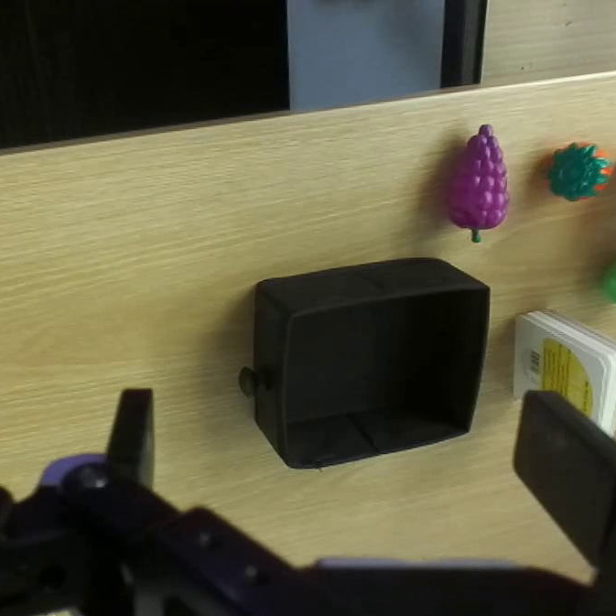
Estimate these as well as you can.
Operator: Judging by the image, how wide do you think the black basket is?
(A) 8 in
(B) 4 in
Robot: A
